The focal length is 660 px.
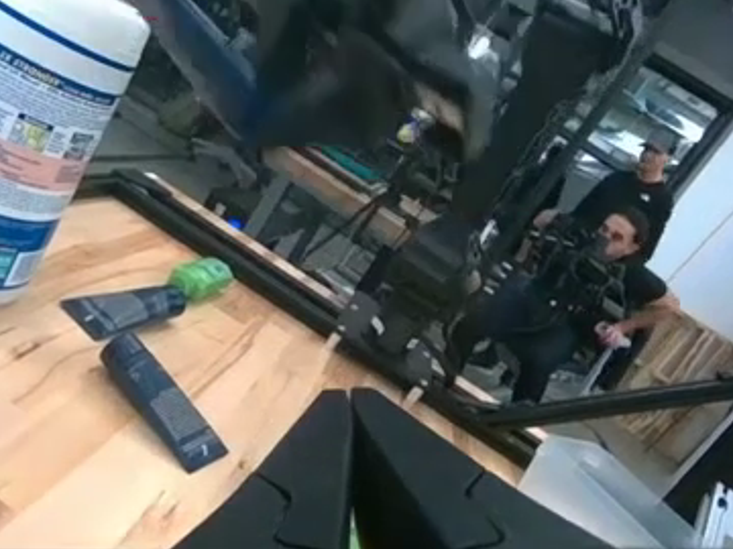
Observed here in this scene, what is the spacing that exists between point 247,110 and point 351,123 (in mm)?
55

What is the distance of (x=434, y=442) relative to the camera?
0.085 metres

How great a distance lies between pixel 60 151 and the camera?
0.379m

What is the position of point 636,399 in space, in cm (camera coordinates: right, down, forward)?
(26.9, 12.7, 69.4)

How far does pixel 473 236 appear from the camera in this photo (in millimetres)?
701

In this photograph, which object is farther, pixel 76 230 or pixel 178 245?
pixel 178 245

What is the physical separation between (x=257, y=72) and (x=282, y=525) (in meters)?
0.313

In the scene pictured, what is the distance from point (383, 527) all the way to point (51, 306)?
451 mm

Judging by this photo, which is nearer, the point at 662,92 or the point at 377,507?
the point at 377,507

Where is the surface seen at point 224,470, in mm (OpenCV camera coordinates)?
(-92, 128, 419)

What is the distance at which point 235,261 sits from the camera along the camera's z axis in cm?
76.2

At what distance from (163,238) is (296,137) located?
1.417 ft

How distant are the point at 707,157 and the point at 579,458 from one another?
3.739 m

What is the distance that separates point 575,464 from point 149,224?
20.96 inches

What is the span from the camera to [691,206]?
406.8cm

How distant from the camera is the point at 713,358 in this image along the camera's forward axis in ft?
14.168

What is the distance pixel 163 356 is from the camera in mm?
499

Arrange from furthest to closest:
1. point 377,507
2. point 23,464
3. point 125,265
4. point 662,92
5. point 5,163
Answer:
point 662,92 → point 125,265 → point 5,163 → point 23,464 → point 377,507

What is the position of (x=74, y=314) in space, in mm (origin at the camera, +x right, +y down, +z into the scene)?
(-218, 29, 471)

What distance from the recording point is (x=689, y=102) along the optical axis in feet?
12.999

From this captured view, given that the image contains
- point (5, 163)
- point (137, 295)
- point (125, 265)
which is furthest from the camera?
point (125, 265)

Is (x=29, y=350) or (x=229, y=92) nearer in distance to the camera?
(x=229, y=92)

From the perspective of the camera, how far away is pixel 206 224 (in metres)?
0.820
